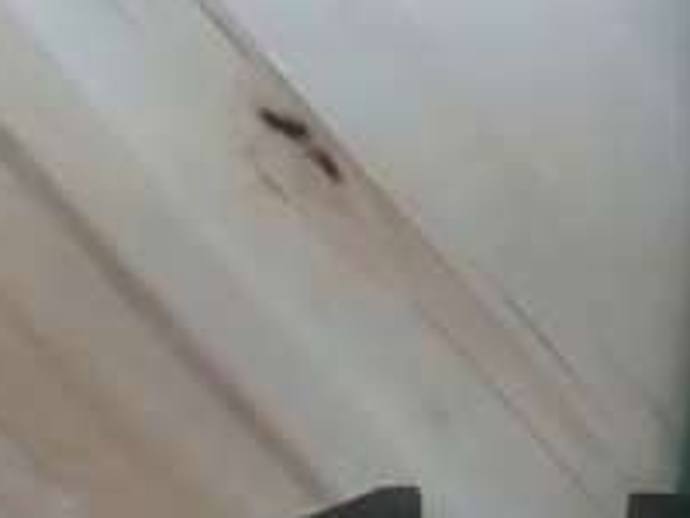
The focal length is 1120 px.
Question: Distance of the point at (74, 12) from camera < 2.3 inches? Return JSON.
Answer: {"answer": false}

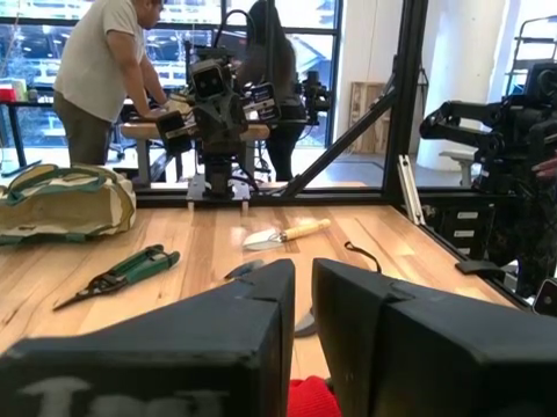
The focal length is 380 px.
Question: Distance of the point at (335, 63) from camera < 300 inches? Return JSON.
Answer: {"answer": true}

